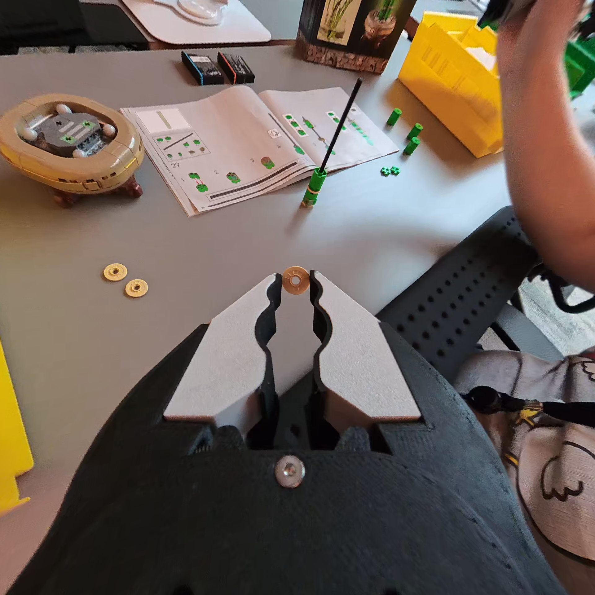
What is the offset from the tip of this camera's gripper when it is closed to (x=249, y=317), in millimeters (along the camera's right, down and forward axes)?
(-18, 22, -54)

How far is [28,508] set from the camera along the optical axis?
0.16 metres

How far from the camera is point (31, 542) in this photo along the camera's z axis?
0.15 m

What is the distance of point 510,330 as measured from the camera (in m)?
0.47

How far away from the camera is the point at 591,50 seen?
99.6cm

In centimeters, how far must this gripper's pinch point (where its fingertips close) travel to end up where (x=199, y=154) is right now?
26.0

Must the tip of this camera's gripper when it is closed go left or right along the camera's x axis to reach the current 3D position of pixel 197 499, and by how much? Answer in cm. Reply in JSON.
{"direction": "left", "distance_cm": 1.8}

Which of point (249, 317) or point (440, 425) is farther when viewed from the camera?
point (249, 317)

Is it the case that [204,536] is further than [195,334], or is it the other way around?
[195,334]

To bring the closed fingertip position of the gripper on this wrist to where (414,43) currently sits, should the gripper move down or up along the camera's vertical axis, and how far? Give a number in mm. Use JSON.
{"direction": "up", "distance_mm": 504}

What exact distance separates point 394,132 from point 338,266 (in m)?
0.34

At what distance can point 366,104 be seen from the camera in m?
0.48

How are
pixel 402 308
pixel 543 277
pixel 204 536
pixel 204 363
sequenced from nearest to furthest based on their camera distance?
pixel 204 536, pixel 204 363, pixel 402 308, pixel 543 277

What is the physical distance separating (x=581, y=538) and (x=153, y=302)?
378 mm

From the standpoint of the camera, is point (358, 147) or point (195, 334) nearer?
point (195, 334)

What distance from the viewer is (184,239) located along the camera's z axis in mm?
261

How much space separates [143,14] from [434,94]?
21.47 inches

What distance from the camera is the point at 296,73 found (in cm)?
45.4

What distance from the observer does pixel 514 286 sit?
1.156 ft

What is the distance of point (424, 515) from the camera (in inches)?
1.74

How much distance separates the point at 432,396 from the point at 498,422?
0.900 ft

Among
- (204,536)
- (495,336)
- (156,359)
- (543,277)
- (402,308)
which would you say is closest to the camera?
(204,536)

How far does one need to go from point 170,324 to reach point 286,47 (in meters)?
0.58

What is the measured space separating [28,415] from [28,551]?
7.8cm

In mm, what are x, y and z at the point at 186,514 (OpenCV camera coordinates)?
(-20, 39, 45)

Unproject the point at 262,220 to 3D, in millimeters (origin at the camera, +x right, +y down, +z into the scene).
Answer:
(-42, -92, 300)

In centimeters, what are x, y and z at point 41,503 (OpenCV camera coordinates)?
(-16.4, 13.2, 16.0)
